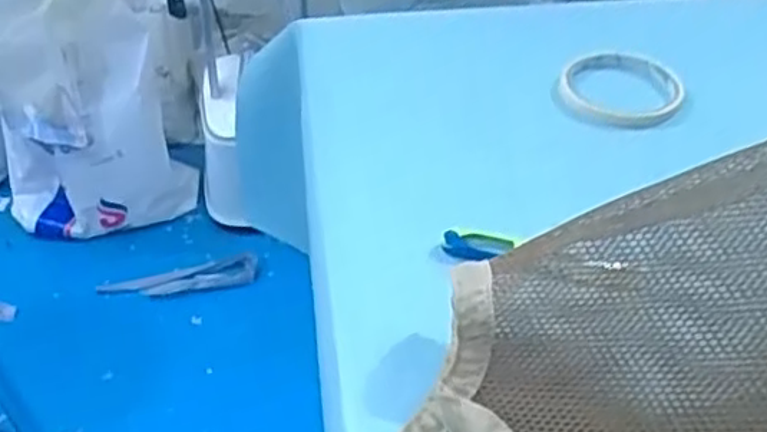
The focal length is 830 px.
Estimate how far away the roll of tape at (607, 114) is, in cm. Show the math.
Edge pixels: (557, 80), (686, 99)
Actual size ≈ 10.0 cm
Size in pixels = √((686 - 557)² + (99 - 80)²) = 130 px
Distance = focal length · actual size / size in pixels = 830 · 10.0 / 130 = 63.8 cm
